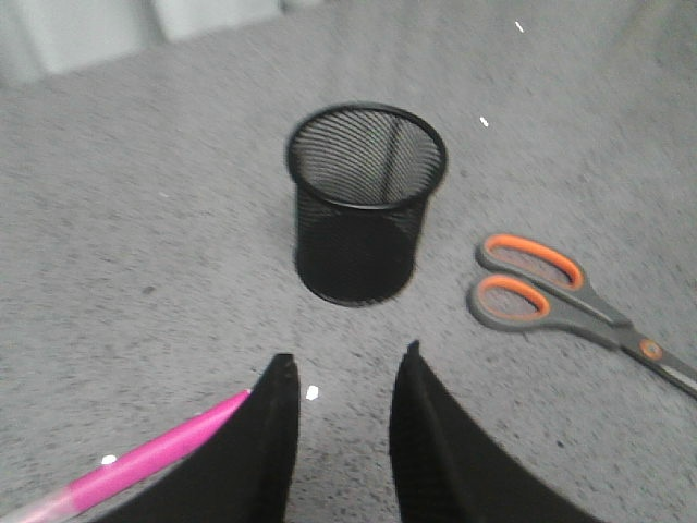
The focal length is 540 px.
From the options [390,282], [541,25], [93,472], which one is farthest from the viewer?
[541,25]

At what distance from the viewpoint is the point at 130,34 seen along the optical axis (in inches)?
19.42

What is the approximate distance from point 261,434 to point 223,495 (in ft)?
0.068

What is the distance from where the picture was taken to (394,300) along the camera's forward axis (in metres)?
0.342

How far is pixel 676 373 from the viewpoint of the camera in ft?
1.025

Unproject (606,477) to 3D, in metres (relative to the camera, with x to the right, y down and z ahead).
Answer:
(0.132, 0.122, 0.279)

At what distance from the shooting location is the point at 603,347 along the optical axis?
1.075 ft

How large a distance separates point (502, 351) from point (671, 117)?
0.300 meters

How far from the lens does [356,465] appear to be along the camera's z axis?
10.91 inches

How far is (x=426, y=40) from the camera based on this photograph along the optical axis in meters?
0.541

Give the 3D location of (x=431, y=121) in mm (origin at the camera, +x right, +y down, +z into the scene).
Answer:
(71, -101, 459)

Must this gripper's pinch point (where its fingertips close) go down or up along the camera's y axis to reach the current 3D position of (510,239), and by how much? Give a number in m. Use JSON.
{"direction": "up", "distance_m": 0.034}

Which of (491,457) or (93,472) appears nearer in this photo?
(491,457)

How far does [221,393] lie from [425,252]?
0.530 feet

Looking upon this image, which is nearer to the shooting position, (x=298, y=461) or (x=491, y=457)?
(x=491, y=457)

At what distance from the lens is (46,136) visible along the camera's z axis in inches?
16.75

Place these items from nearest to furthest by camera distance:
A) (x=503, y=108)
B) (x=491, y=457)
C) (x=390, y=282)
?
(x=491, y=457)
(x=390, y=282)
(x=503, y=108)

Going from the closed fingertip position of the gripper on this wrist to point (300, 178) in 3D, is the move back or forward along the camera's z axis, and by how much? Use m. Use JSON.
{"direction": "forward", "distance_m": 0.161}

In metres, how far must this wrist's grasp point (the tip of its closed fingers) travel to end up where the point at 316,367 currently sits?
0.199

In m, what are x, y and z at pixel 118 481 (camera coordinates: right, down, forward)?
(-0.110, 0.115, 0.258)

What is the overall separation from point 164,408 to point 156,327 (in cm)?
5.2

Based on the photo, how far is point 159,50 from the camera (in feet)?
1.672

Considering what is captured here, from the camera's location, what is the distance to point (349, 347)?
31.9cm

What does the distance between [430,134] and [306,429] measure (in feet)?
0.575

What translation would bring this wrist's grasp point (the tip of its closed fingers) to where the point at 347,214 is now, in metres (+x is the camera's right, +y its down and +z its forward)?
(0.000, -0.046, 0.158)

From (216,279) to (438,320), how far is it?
14.4 centimetres

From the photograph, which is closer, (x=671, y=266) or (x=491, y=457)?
(x=491, y=457)
